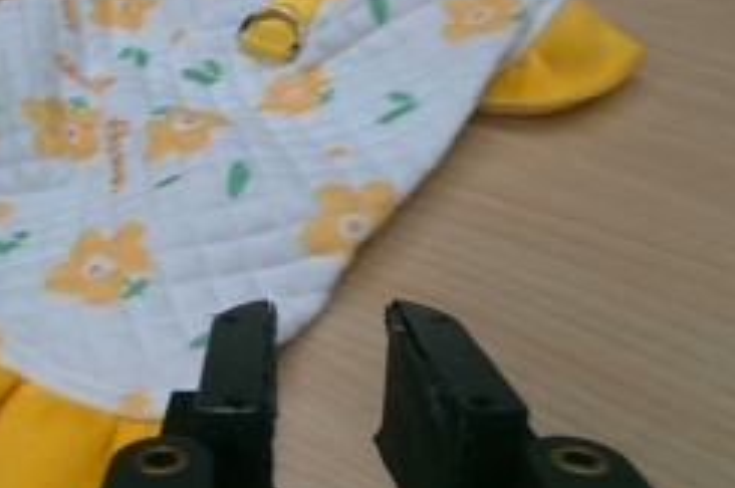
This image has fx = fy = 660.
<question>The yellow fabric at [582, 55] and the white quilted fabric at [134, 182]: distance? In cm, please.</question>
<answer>14.9 centimeters</answer>
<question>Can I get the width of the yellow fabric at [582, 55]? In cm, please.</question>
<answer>2.3 centimeters</answer>
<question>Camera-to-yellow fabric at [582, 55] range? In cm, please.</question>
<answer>20.9 centimeters</answer>
